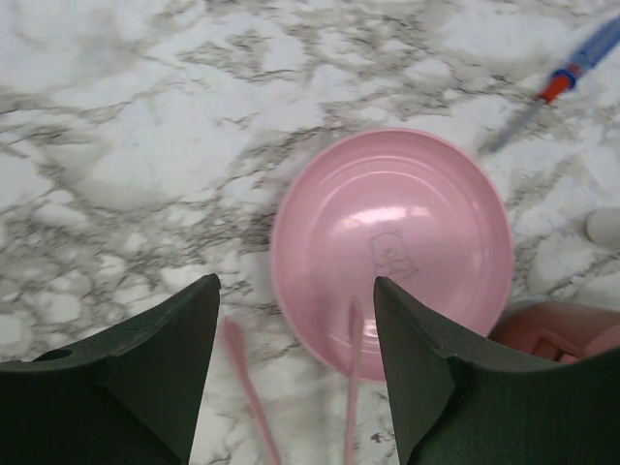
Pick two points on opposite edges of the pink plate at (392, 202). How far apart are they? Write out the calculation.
True span ≈ 19.8 cm
Edges: (277, 297), (500, 199)
Span in pixels = √((500 - 277)² + (297 - 199)²) = 244 px
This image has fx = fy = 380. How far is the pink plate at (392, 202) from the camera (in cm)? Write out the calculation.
Depth = focal length · true span / span in pixels = 380 · 19.8 / 244 = 30.8 cm
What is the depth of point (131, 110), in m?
0.287
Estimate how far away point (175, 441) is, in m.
0.102
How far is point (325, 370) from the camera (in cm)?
31.2
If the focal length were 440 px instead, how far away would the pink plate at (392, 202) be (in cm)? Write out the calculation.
Depth = focal length · true span / span in pixels = 440 · 19.8 / 244 = 35.7 cm
